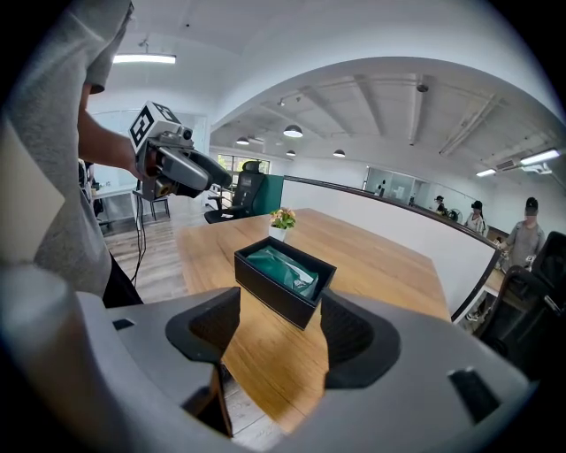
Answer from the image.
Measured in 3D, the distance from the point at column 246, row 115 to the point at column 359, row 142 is 4.7 m.
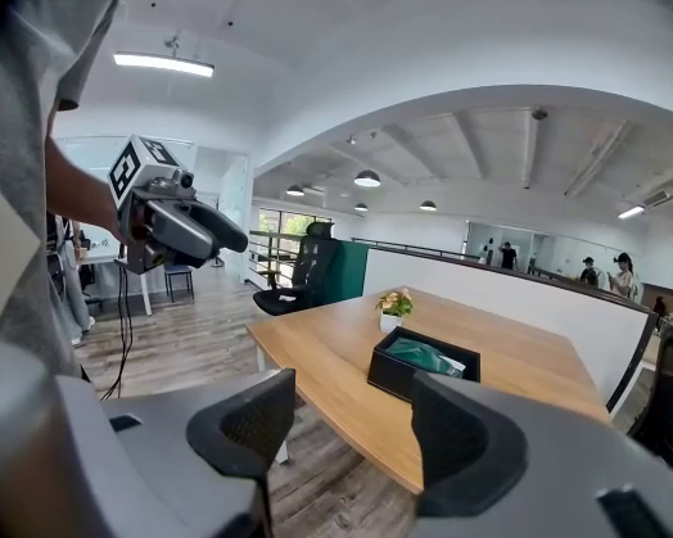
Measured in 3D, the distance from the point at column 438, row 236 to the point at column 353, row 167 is 3.4 m.
